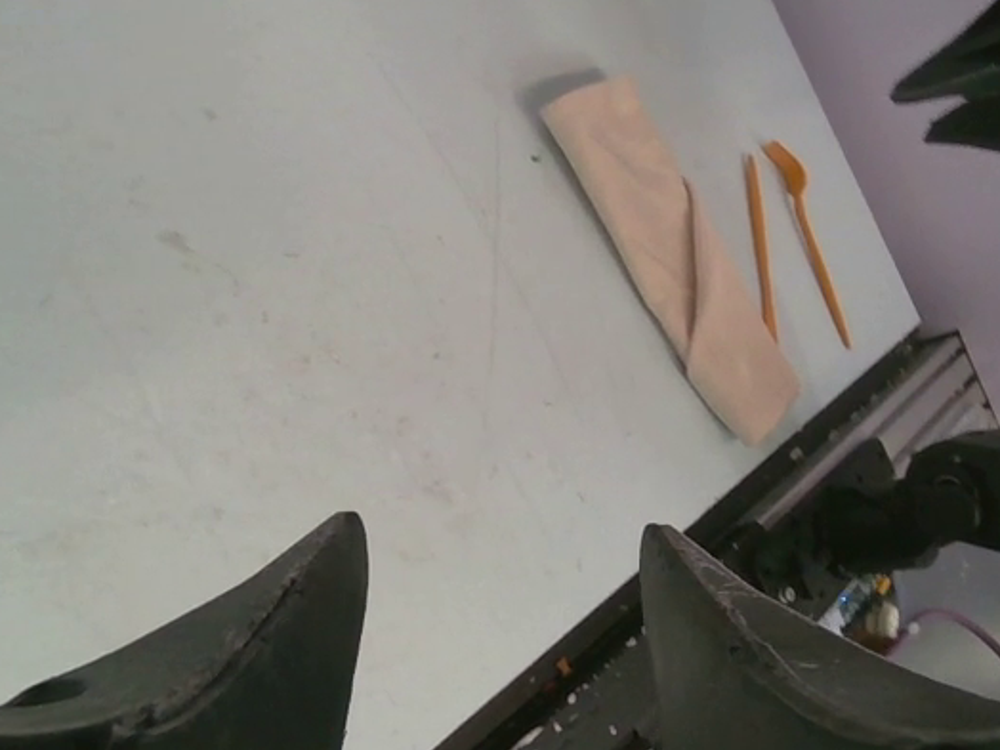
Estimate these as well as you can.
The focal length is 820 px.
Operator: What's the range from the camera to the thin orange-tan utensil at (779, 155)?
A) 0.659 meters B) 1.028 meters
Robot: A
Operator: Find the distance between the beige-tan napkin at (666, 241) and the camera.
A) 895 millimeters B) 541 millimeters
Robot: B
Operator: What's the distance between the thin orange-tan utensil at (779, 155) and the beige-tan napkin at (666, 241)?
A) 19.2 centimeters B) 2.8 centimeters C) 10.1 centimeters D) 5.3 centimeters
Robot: A
